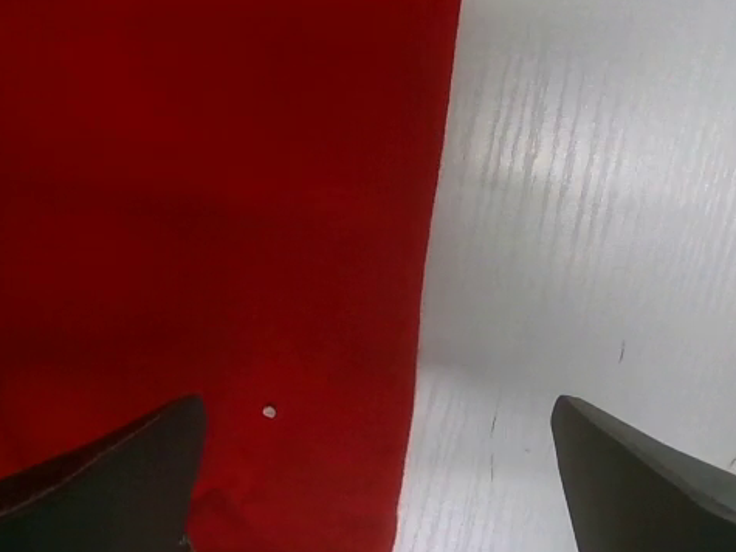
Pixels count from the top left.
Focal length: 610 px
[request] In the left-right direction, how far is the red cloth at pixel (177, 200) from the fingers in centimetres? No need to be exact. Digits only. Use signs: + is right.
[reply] -6
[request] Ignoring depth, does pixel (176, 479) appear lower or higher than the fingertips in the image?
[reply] lower
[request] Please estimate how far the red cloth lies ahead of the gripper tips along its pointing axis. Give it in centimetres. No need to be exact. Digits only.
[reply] 6
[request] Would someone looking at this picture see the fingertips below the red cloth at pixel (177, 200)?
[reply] yes
